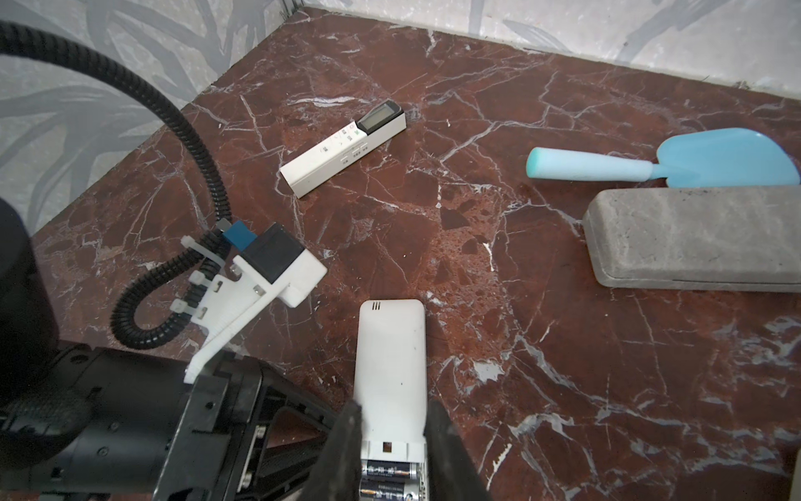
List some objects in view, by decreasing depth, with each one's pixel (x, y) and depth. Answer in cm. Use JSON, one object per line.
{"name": "white remote control", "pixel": [317, 165], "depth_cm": 30.8}
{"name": "white remote control", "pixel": [390, 386], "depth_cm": 20.5}
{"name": "battery", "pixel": [400, 470], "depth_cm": 18.4}

